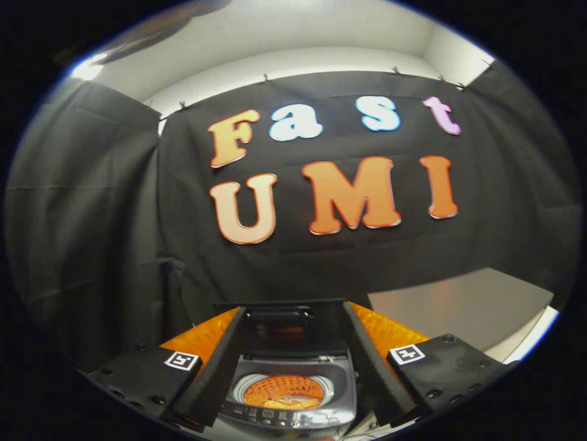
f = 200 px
Say whether the point at [369, 143] is located less than 200 centimetres from the camera that shot this.
=> Yes.
Tell me how far into the scene the point at [264, 173] sits, measured from the camera. A rough figure will do.
=> That's 86 centimetres.
Estimate how far from the lens the point at [176, 315] is. A rough figure will do.
=> Roughly 74 centimetres from the viewpoint.
Quick one: depth of the point at [316, 298]? A rough figure will do.
=> Around 78 centimetres.
The point at [137, 299] to the point at [296, 143], how far? A rough figure will do.
=> Approximately 109 centimetres.
